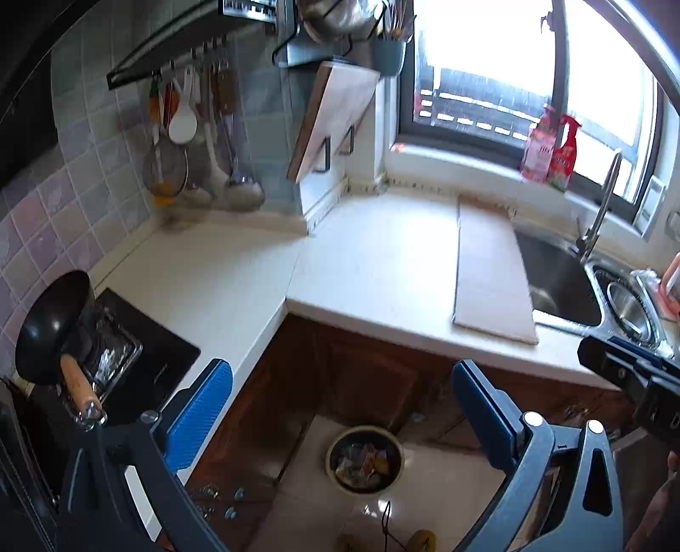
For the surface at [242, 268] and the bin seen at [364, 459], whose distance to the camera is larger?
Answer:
The bin seen at [364, 459].
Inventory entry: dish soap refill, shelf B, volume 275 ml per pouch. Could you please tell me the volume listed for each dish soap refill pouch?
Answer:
275 ml
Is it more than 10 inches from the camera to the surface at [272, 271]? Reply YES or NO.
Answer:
YES.
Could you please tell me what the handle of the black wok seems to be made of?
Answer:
The wok's handle seems to be made of wood.
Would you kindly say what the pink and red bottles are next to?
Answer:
The window
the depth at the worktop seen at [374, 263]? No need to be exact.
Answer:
20 inches.
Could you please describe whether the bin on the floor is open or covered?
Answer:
The bin is open, with rubbish visible inside.
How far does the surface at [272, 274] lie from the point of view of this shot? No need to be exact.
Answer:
20 inches.
